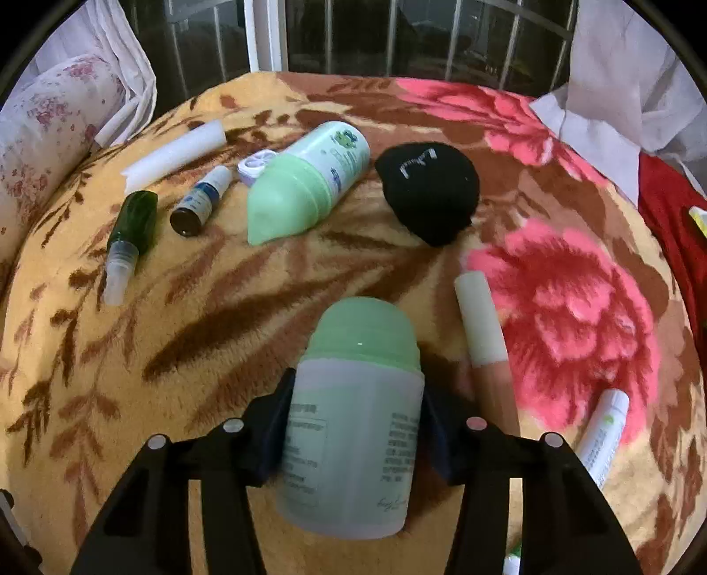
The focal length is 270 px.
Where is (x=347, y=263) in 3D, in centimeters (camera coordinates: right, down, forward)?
(-0.5, -2.2, 14.1)

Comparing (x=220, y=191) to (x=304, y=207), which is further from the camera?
(x=220, y=191)

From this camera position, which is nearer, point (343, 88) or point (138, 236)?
point (138, 236)

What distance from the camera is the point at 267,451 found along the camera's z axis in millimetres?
70

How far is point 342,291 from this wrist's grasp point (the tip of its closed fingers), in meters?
0.045

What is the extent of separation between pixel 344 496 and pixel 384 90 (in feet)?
1.318

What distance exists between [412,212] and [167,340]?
149mm

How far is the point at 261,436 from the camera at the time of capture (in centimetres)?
7.3

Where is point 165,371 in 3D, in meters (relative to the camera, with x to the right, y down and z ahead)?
(-0.098, 0.033, 0.111)

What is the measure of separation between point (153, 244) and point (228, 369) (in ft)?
0.373

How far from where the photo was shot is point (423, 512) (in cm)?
8.9

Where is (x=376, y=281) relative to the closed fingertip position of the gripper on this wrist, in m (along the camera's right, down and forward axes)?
(0.009, -0.049, 0.008)

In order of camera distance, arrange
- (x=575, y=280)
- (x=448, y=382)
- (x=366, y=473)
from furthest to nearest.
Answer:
(x=575, y=280), (x=448, y=382), (x=366, y=473)

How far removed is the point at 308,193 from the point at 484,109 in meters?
0.311

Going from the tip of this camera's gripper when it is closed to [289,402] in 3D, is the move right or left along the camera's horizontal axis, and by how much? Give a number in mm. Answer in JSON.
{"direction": "left", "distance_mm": 25}

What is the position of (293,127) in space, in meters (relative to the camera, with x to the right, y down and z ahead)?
(-0.063, -0.178, 0.221)

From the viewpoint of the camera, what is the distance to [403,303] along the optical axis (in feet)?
0.435

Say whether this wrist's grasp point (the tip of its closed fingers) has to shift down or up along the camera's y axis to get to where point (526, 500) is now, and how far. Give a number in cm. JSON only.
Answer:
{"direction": "down", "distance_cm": 2.1}

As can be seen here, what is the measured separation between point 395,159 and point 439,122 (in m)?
0.165

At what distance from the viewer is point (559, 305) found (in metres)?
0.133

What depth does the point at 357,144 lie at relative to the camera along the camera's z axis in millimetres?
150

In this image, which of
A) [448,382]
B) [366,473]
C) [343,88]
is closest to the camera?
[366,473]

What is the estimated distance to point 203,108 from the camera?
0.849 feet

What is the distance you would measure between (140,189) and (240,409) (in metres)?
0.234

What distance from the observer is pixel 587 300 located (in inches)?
5.30

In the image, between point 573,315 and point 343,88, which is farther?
point 343,88

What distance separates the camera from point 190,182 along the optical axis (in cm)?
18.4
